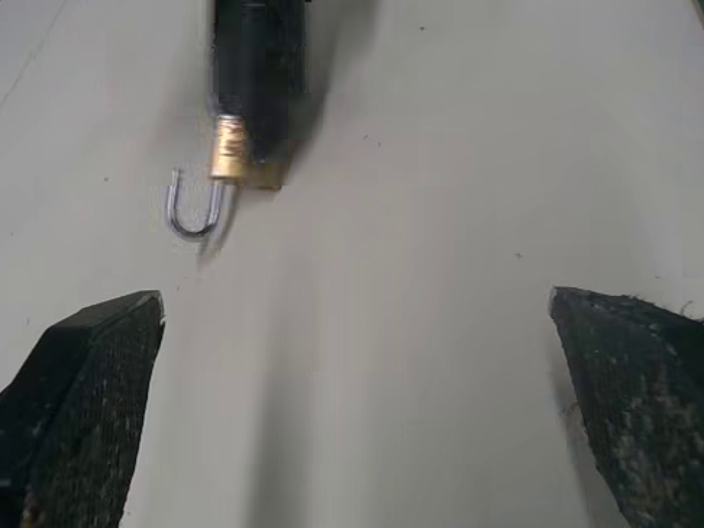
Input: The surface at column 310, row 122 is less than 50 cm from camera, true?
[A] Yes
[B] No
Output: [A] Yes
